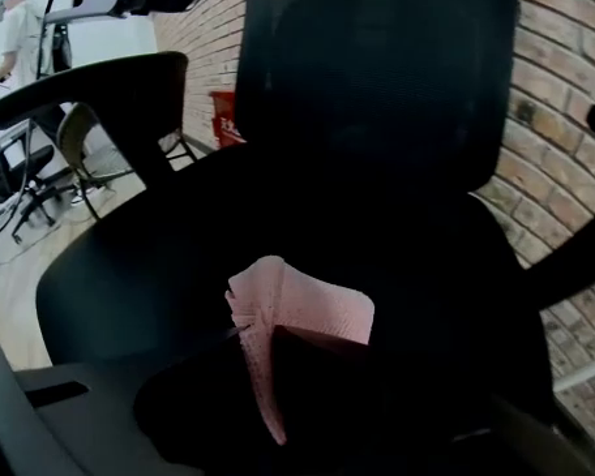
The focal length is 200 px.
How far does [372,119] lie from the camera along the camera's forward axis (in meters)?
0.266

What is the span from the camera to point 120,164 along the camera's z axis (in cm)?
45.0

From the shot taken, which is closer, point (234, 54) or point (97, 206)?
point (234, 54)

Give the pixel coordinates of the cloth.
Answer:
(300, 316)

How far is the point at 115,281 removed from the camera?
0.134m

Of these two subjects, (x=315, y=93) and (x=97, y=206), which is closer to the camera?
(x=315, y=93)

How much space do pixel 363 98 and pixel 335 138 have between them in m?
0.075

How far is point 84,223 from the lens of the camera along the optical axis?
713 mm

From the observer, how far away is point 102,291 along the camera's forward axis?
0.406 ft

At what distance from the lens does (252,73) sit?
24.9 centimetres

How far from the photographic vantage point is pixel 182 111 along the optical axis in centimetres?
51.8

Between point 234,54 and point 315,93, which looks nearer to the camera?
point 315,93

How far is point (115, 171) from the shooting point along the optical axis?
42.2cm

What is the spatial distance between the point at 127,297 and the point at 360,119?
1.210 ft

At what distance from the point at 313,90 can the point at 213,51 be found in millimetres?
945

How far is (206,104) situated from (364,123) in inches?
47.15

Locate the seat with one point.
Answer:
(234,218)

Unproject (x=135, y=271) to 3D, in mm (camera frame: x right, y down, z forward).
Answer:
(-151, 35, 146)

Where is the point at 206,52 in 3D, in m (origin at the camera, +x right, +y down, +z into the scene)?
(-0.448, -0.996, 0.721)
